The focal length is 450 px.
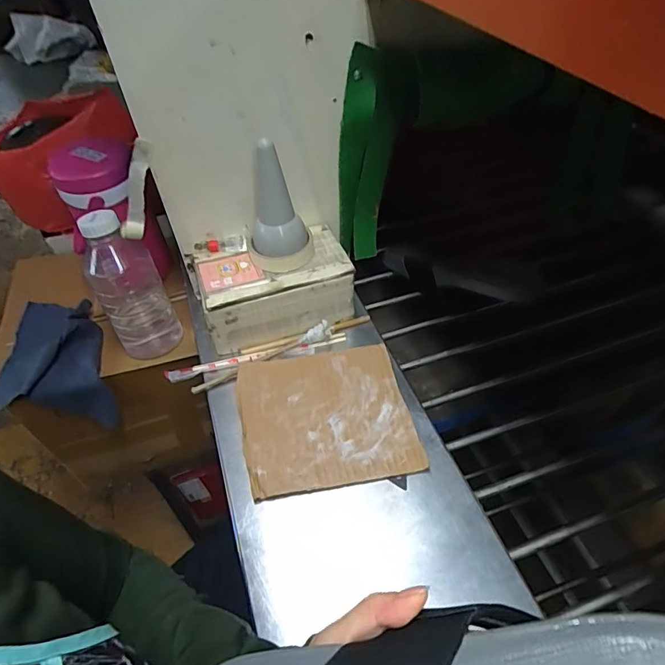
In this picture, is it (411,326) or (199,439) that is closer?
(411,326)

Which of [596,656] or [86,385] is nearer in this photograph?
[596,656]

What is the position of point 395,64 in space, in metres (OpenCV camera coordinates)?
(0.074, -0.315, 0.534)

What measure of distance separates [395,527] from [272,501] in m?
0.126

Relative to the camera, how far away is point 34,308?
78.6 centimetres

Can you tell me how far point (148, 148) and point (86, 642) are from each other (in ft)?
1.490

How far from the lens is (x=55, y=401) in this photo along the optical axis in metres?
0.667

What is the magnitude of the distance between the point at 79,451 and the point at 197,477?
302 millimetres

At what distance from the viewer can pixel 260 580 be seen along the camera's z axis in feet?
1.355

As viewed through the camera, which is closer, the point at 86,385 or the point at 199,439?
the point at 86,385

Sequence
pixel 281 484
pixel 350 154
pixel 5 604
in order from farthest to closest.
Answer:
1. pixel 350 154
2. pixel 281 484
3. pixel 5 604

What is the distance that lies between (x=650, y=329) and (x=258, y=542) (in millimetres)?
633

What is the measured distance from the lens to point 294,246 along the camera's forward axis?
575 millimetres

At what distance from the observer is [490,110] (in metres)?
0.615

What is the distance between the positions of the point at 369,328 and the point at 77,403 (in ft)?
1.468

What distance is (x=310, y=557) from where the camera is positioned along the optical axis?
0.431 m

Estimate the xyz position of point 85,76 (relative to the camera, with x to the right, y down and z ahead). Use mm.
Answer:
(-843, -873, 1550)

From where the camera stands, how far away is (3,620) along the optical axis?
0.199 m

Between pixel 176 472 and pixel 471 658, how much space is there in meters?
0.903

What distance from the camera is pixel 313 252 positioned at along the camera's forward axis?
59.4 cm

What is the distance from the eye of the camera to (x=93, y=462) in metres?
0.822

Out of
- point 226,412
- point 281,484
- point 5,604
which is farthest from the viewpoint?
point 226,412

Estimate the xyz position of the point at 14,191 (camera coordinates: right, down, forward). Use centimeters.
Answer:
(-56.0, -24.8, 79.9)
